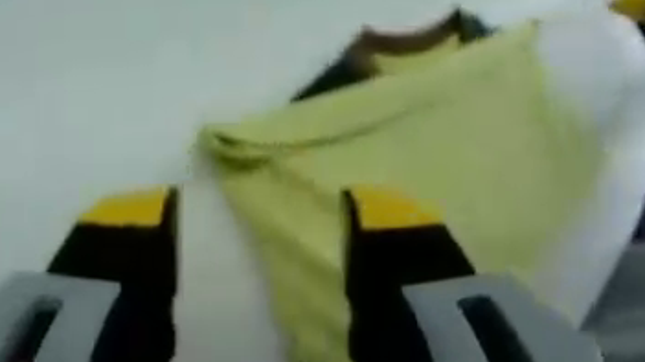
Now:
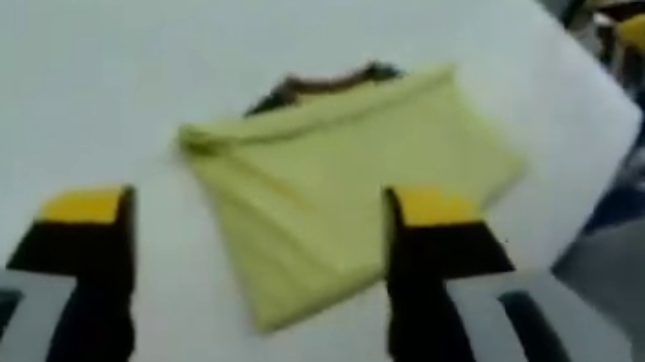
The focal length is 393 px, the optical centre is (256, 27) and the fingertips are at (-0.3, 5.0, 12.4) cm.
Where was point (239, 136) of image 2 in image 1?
[290, 142]
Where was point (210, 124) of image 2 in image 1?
[246, 117]
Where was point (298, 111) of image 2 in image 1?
[374, 88]
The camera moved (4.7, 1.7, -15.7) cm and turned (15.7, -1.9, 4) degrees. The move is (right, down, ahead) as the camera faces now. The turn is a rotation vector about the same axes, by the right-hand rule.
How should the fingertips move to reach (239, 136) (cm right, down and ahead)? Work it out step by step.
Match in image 1: (290, 142)
Lens distortion: small
Without the rotation = (290, 142) rotated by (-15.7, 1.9, -4) degrees = (322, 270)
Shift in y = 270 - 136 = 134 px
Pixels from centre = 270 - 27 = 243 px
Depth = (focal length · move down - pixels from centre · move ahead) / shift = (393 · 1.7 - 243 · (-15.7)) / 134 = (668.1 - (-3815.1)) / 134 = 4483.2 / 134 = 33.5 cm
Right of the camera ≈ -1.4 cm
Down from the camera ≈ 9.6 cm
From the fingertips = (right, down, depth) - fingertips = (-1.4, 9.6, 33.5) - (-0.3, 5.0, 12.4) = (-1.1, 4.6, 21.1) cm
Would closing now pinch that exact spot? no
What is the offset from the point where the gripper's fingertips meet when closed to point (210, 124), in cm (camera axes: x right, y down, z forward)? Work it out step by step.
Match in image 1: (246, 117)
Lens distortion: small
Without the rotation = (246, 117) rotated by (-15.7, 1.9, -4) degrees = (270, 241)
Shift in y = 241 - 124 = 117 px
Pixels from centre = 241 - 27 = 214 px
Depth = (focal length · move down - pixels from centre · move ahead) / shift = (393 · 1.7 - 214 · (-15.7)) / 117 = (668.1 - (-3359.8)) / 117 = 4027.9 / 117 = 34.4 cm
Right of the camera = (x - centre x) · depth / focal length = (210 - 256) · 34.4 / 393 = -4.0 cm
Down from the camera = (y - centre y) · depth / focal length = (124 - 27) · 34.4 / 393 = 8.5 cm
From the fingertips = (right, down, depth) - fingertips = (-4.0, 8.5, 34.4) - (-0.3, 5.0, 12.4) = (-3.7, 3.5, 22.0) cm
Would closing now pinch that exact spot? no
